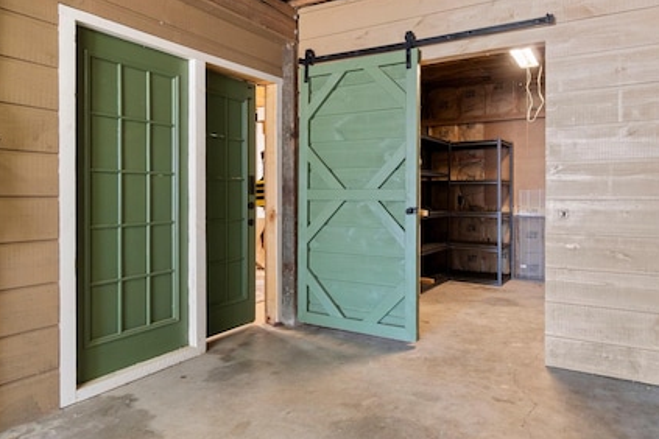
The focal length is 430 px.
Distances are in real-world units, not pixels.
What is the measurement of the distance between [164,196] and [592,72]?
2806 mm

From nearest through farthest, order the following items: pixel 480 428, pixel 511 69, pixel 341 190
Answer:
1. pixel 480 428
2. pixel 341 190
3. pixel 511 69

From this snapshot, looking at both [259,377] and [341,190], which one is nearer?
[259,377]

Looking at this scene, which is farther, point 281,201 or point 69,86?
point 281,201

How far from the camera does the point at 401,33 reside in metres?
3.16

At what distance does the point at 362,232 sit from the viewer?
3361 mm

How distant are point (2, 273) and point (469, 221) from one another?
17.0ft

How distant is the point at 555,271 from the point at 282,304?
222cm

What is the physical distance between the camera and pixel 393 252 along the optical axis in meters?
3.22

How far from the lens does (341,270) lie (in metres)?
3.49

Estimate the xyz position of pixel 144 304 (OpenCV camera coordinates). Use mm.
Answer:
(-1131, 528, 2830)

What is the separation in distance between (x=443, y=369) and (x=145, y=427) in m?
1.66

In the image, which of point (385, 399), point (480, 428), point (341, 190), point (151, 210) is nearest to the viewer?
point (480, 428)

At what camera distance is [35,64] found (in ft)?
7.47

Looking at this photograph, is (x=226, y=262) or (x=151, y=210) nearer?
(x=151, y=210)

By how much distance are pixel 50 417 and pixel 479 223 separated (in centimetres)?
511

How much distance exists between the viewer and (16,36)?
7.27 ft

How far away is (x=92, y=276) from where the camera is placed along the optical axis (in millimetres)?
2571

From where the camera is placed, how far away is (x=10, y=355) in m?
2.22

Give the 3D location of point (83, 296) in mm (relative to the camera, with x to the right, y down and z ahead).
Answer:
(-1320, 419, 2520)

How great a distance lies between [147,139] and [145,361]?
4.53 ft

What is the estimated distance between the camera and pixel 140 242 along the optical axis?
110 inches

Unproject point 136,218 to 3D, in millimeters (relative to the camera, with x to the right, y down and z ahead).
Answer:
(-1152, -7, 2762)
